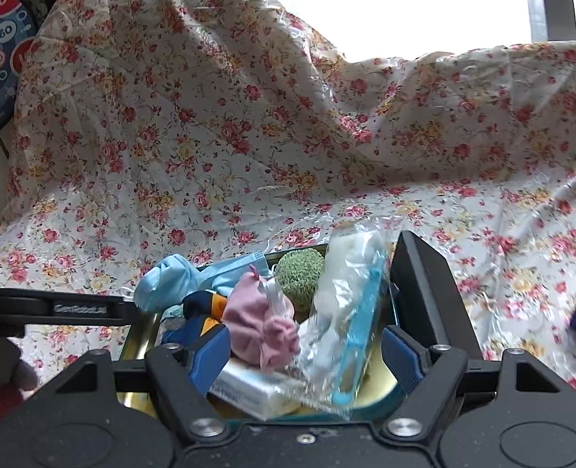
How far do you reckon point (447, 269) is from point (94, 161)?
A: 35.2 cm B: 55.6 cm
B
nearer the camera? point (64, 341) or point (307, 327)
A: point (64, 341) B: point (307, 327)
B
Judging from the image, how far is point (64, 341) from point (307, 327)?
A: 35.1 cm B: 62.7 cm C: 111.9 cm D: 19.7 cm
A
How far away from the viewer does point (447, 269) sit?
A: 54.7 cm B: 30.5 cm
B
Is it the case that point (124, 172) lies farther from the camera than point (465, 95)?
A: Yes B: No
A
